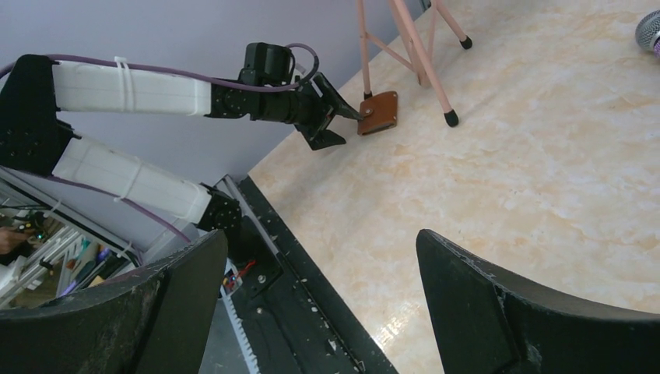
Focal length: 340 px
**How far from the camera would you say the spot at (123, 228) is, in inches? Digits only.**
31.0

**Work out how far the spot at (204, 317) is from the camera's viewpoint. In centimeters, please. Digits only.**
12.0

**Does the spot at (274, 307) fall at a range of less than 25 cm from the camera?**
no

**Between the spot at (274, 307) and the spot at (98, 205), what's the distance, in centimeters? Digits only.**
50.1

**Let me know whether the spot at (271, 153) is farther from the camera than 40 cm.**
yes

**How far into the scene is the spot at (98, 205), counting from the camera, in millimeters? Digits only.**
739

